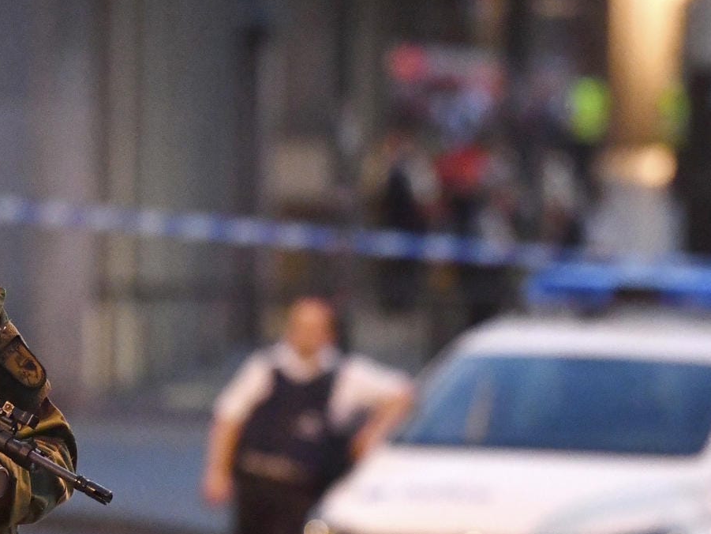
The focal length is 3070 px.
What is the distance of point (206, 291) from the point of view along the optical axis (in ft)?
90.1

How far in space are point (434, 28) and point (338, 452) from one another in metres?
33.9

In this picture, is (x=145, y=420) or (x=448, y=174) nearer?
(x=145, y=420)

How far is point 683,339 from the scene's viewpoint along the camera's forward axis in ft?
43.7

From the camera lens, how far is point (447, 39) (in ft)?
159

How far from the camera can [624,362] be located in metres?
13.2

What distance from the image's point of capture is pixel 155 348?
1064 inches

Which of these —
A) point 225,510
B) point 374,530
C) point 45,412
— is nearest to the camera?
point 45,412

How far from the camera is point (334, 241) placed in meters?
26.1

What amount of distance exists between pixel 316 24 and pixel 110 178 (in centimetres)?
677

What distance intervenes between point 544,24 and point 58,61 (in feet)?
157

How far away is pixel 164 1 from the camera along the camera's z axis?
29064 mm

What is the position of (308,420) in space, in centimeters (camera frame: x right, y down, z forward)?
(-19, 63, 1265)

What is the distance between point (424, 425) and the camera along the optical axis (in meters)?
13.0

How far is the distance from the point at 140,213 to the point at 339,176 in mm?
3714

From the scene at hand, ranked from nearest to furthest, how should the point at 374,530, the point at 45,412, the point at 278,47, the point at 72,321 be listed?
the point at 45,412 → the point at 374,530 → the point at 72,321 → the point at 278,47

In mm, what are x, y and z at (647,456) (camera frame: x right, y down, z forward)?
(1180, 765, 12474)

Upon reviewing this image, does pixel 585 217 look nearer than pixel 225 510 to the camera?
No

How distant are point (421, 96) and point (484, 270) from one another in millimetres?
16025

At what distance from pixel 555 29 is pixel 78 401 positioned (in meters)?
48.4

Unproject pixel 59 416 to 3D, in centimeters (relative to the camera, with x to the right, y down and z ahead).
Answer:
(-48, 24, 501)

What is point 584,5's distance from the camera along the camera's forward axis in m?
69.6

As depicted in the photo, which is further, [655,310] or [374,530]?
[655,310]
